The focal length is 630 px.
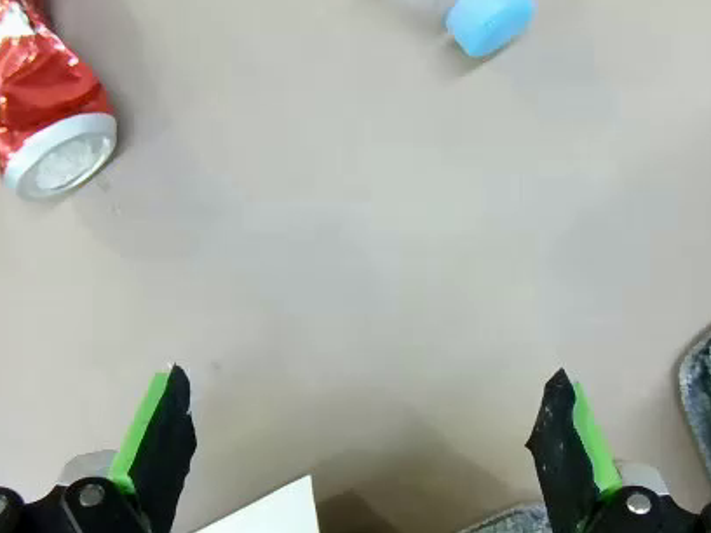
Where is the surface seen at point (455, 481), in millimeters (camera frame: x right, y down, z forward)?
(39, 84, 235)

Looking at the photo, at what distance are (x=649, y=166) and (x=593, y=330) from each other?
0.226 feet

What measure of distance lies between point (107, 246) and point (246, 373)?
0.081m

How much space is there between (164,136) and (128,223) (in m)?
0.040

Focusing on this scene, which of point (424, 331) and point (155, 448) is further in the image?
point (424, 331)

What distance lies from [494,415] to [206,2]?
0.210 m

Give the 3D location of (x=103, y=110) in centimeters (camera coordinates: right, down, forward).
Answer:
(-9.8, -6.1, 22.9)

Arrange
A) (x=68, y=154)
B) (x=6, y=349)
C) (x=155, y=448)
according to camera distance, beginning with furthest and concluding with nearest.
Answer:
(x=6, y=349) → (x=68, y=154) → (x=155, y=448)

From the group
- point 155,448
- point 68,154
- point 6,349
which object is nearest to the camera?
point 155,448

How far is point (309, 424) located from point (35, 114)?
15.9cm

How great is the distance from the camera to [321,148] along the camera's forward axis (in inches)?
9.69

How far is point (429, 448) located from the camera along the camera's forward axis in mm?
236

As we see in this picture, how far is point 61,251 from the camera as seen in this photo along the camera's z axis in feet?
0.839

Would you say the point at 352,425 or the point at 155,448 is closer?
the point at 155,448

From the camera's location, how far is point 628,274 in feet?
0.760

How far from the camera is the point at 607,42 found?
23.6 centimetres

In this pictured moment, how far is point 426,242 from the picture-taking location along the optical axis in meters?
0.240

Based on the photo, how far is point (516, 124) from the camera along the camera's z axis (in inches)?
9.40

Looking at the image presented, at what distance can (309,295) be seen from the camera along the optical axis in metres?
0.244

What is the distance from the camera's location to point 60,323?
254mm

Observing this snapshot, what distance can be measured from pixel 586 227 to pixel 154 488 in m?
0.186

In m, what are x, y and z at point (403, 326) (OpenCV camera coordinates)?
(0.018, 0.023, 0.240)
